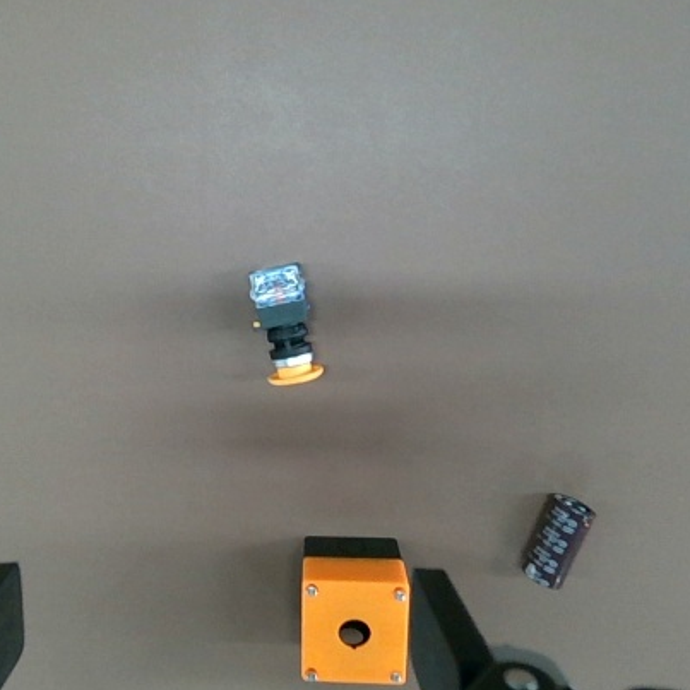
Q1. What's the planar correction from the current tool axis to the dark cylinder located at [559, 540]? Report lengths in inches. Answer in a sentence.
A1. Aligning the claw with the dark cylinder located at [559, 540] in the gripper frame takes 8.7 in to the right and 4.5 in down.

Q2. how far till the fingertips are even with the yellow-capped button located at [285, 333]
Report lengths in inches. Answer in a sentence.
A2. The gripper's remaining advance to be level with the yellow-capped button located at [285, 333] is 11.4 in.

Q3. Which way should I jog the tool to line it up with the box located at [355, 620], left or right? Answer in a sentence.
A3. With the gripper as reference, the box located at [355, 620] sits to the right.

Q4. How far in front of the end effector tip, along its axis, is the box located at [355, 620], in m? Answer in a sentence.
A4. The box located at [355, 620] lies ahead of the gripper tips, along the gripper axis, by 0.275 m.

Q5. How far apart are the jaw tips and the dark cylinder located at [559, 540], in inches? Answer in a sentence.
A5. The separation between the fingertips and the dark cylinder located at [559, 540] measures 15.0 in.

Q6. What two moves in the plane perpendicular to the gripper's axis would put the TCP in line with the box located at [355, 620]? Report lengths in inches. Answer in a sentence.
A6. The in-plane displacement from the gripper axis to the box located at [355, 620] amounts to 3.0 in to the right and 6.5 in down.

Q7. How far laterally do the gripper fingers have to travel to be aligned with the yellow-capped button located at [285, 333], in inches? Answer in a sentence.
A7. Seen from the wrist camera, the yellow-capped button located at [285, 333] is offset from the fingertips by 1.0 in to the right.

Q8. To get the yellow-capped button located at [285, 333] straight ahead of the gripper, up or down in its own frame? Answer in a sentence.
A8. In gripper coordinates, pointing straight at the yellow-capped button located at [285, 333] requires the gripper to move up.

